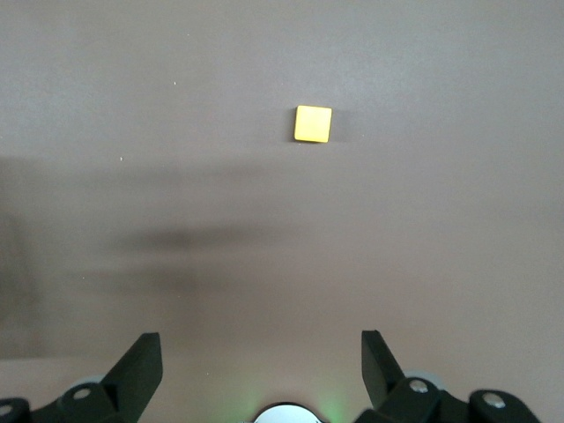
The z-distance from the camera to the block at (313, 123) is 20.5 inches.
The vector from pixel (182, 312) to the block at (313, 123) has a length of 16.6 inches.
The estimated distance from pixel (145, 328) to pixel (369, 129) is 21.7 inches.
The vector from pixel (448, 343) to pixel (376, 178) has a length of 14.3 inches.
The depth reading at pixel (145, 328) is 25.8 inches.
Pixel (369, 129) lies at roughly 21.8 inches from the camera.
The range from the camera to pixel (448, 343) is 26.0 inches.
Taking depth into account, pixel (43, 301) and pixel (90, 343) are 4.7 inches apart.
